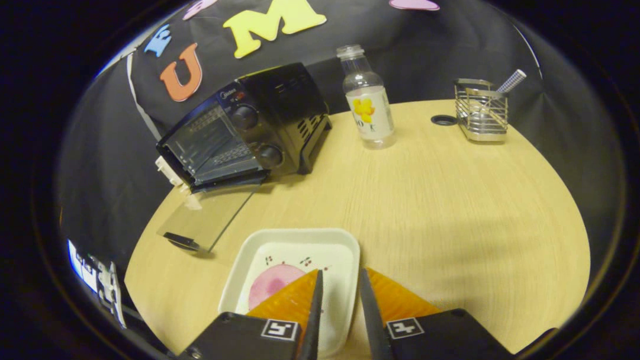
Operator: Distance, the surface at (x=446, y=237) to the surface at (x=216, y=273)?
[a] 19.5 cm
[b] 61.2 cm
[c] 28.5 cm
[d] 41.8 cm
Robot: [c] 28.5 cm
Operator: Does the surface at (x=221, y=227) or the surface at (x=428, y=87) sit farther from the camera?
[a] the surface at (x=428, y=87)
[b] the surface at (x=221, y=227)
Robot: [a] the surface at (x=428, y=87)
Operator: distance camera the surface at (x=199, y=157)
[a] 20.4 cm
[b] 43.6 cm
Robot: [b] 43.6 cm
